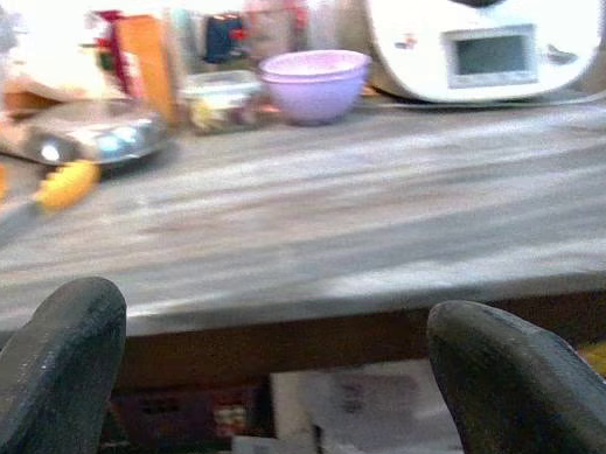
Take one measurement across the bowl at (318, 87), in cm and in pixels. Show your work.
Real size ≈ 11.9 cm
Endpoints: (267, 87), (361, 87)
Apparent size = 361 - 267 = 94 px
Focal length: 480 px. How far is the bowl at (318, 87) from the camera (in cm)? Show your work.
Depth = focal length · real size / apparent size = 480 · 11.9 / 94 = 60.8 cm
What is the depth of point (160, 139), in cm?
54.0
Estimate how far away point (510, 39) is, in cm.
60.9
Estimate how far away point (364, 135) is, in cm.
56.5
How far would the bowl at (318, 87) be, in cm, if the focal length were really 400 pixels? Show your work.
Depth = focal length · real size / apparent size = 400 · 11.9 / 94 = 50.6 cm
